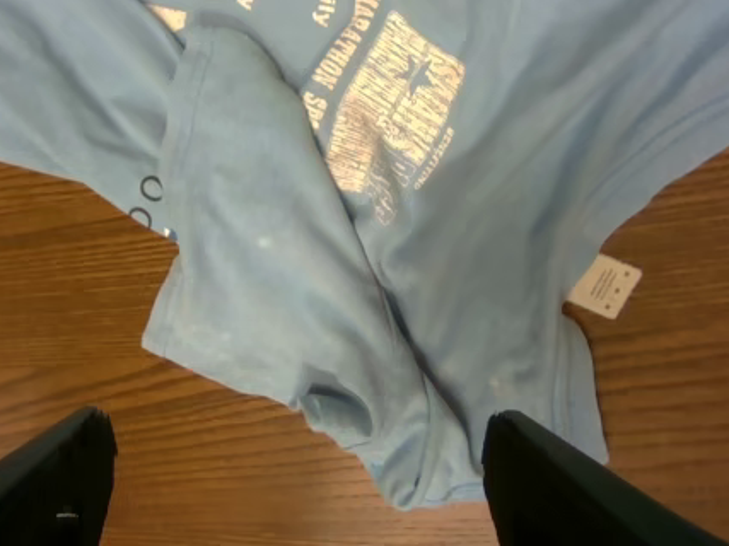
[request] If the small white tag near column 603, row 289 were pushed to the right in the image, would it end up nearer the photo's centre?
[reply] no
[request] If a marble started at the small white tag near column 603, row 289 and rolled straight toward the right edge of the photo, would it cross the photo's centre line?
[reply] no
